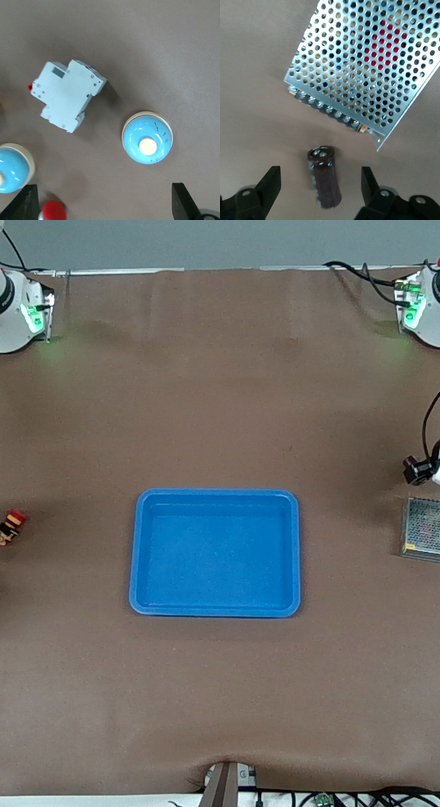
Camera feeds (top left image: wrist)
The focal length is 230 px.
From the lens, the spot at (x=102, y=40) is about 0.278 meters away.
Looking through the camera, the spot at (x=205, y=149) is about 0.286 meters away.
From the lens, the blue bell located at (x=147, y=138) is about 0.251 meters away.
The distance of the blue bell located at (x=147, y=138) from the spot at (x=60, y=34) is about 0.165 meters.
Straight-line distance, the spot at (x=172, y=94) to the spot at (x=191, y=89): 0.024 meters.
